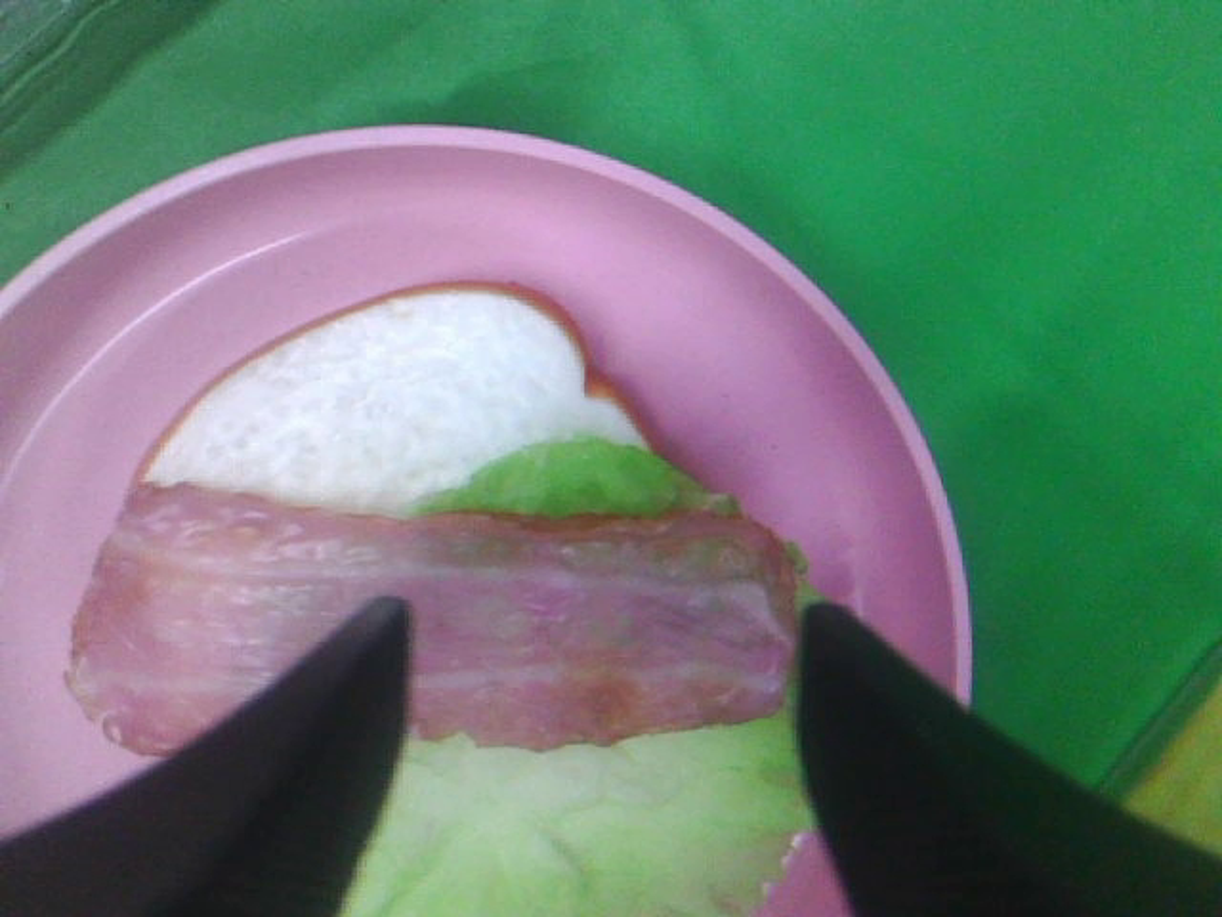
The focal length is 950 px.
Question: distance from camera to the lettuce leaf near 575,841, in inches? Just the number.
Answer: 7.3

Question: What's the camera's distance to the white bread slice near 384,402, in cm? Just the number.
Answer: 17.7

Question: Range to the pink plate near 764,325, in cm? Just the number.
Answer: 19.0

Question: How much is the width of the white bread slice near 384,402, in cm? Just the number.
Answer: 3.7

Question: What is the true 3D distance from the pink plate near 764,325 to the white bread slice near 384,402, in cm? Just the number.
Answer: 7.5

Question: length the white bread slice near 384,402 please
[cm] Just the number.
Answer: 8.1

